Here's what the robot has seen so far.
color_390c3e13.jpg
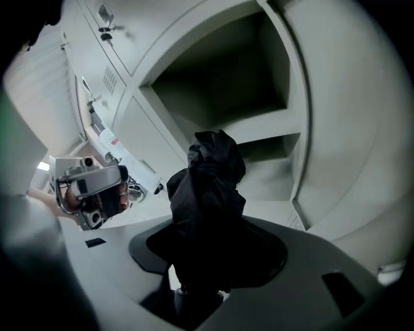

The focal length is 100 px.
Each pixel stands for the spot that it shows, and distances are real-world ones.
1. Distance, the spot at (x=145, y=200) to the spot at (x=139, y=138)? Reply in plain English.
132.4 centimetres
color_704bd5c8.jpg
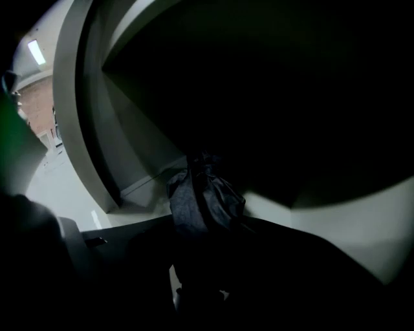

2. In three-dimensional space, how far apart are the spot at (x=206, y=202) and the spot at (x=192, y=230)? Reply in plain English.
2.9 centimetres or so.
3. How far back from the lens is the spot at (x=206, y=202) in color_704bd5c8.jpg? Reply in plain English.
9.1 centimetres or so.
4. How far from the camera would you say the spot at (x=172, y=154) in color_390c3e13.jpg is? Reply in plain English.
24.8 centimetres, roughly.
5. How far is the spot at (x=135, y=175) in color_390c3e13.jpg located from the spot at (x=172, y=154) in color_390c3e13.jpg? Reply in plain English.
Estimated: 114.8 centimetres.
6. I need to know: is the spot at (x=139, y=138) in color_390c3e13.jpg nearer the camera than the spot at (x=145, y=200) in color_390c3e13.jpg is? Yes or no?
Yes.
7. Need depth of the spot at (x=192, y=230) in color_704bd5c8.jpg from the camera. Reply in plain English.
7.6 centimetres or so.
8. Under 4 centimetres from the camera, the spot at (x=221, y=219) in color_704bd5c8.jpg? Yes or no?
No.
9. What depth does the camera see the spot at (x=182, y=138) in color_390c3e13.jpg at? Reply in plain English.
It's about 21.9 centimetres away.
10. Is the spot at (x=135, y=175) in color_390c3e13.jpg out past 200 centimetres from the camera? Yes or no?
No.
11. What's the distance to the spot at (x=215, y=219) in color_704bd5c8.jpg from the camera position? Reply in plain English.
About 8.3 centimetres from the camera.
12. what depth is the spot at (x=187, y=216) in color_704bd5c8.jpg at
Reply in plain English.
Close to 8.4 centimetres.
